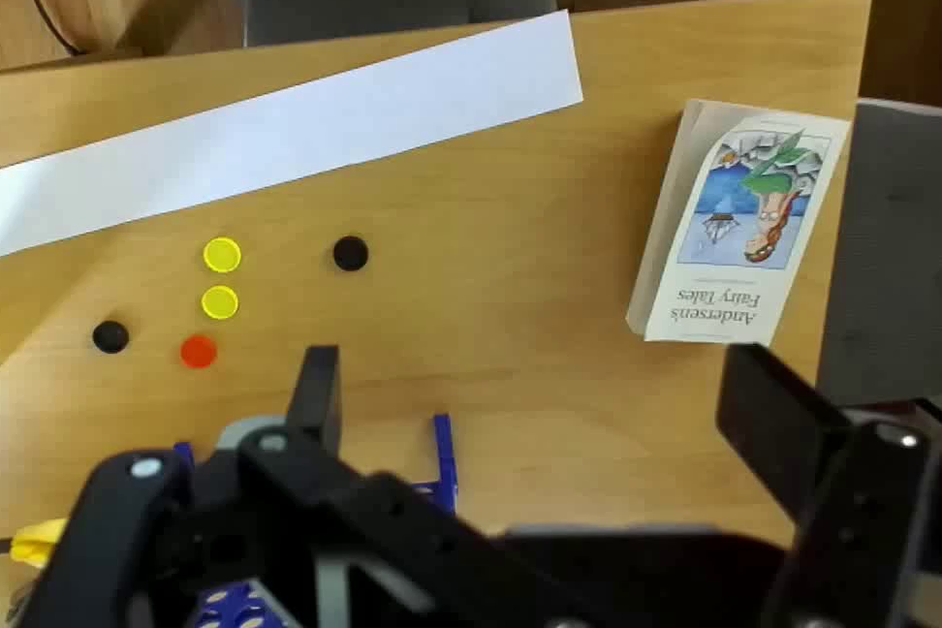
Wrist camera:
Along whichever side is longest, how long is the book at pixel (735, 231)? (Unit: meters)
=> My estimate is 0.196 m.
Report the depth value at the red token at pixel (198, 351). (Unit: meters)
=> The red token at pixel (198, 351) sits about 0.681 m away.
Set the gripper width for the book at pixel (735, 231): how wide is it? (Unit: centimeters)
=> Probably around 12.7 cm.
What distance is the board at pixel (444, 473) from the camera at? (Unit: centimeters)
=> Somewhere near 66.9 cm.
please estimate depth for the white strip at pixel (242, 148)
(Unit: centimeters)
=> That's 60.8 cm.
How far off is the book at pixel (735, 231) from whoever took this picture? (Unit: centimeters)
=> The book at pixel (735, 231) sits about 57.2 cm away.
